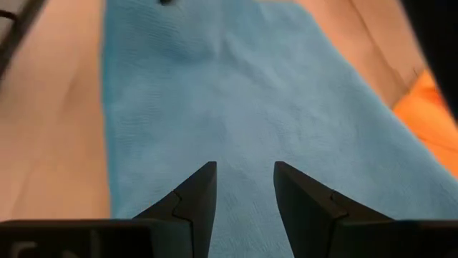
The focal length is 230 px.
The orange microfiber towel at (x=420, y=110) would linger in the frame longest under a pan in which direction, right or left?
right
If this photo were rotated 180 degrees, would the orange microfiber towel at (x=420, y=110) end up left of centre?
yes
